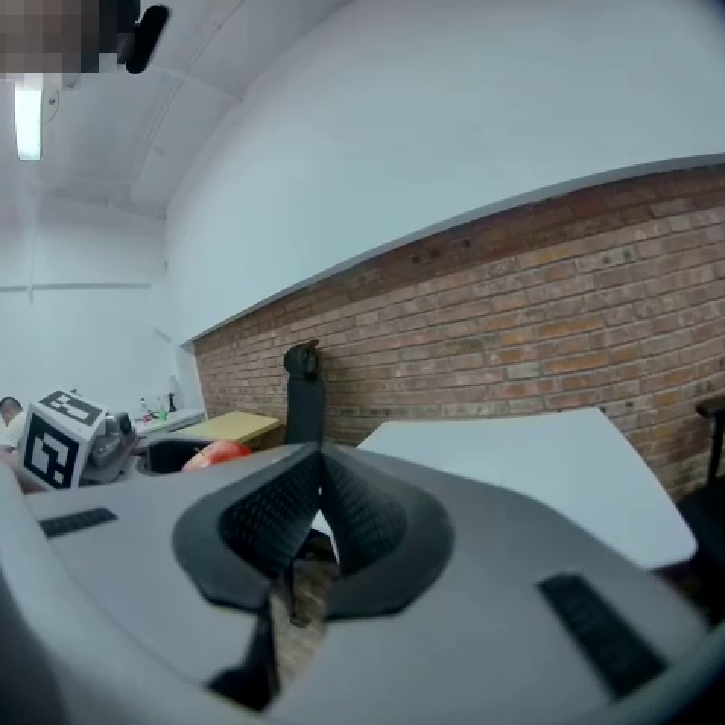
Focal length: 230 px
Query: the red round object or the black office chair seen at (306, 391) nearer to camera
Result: red round object
